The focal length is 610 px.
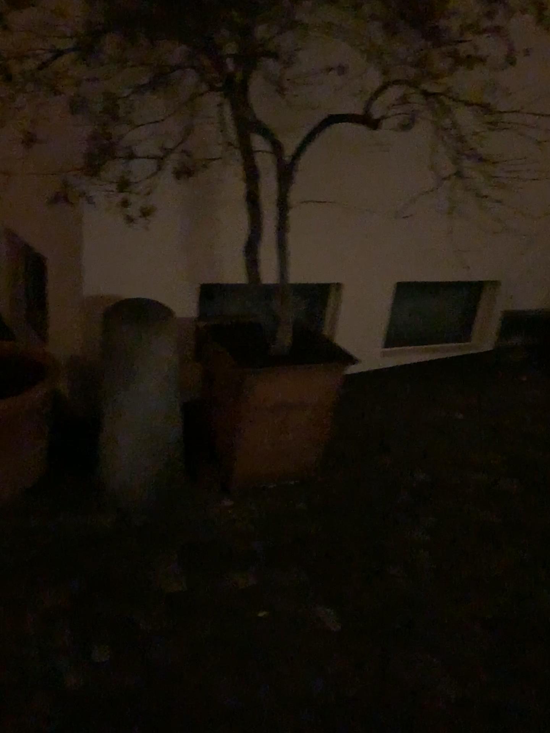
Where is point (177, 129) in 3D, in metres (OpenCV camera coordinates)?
(-0.32, -0.77, 2.03)

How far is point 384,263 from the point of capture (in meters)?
3.08

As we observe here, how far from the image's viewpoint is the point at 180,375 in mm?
2246

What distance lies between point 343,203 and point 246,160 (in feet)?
3.02

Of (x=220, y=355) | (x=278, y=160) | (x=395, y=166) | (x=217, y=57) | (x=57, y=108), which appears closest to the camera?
(x=57, y=108)

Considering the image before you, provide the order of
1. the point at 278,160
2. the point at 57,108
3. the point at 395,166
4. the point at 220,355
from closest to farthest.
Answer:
the point at 57,108 < the point at 278,160 < the point at 220,355 < the point at 395,166

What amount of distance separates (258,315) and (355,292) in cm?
60

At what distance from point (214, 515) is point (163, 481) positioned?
24cm

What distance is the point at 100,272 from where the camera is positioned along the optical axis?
97.4 inches

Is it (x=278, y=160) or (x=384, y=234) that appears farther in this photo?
(x=384, y=234)

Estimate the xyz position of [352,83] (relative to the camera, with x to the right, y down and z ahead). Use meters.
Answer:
(0.26, -0.91, 2.00)

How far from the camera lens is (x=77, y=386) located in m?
2.59

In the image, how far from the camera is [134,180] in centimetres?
182

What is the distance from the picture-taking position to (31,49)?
68.2 inches

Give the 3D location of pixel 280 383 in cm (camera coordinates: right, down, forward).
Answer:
(2, 9, 224)

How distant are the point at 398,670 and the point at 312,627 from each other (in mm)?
273

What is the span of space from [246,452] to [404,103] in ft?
4.50

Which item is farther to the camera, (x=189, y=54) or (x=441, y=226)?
(x=441, y=226)

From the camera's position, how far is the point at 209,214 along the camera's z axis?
2578mm

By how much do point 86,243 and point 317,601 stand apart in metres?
1.60

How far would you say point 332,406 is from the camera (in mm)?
2906

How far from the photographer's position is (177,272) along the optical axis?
8.46 ft
